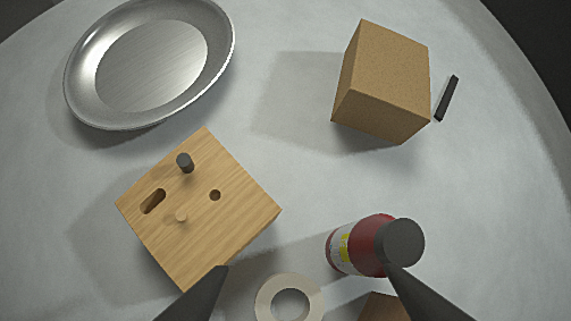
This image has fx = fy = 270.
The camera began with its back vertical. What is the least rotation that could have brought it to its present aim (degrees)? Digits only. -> 69
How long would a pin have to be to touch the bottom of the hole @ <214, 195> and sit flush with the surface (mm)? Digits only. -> 7
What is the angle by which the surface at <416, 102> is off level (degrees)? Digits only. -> 0
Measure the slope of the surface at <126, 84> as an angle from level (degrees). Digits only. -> 0
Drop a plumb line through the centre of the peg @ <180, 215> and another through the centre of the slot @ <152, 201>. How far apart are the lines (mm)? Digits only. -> 25
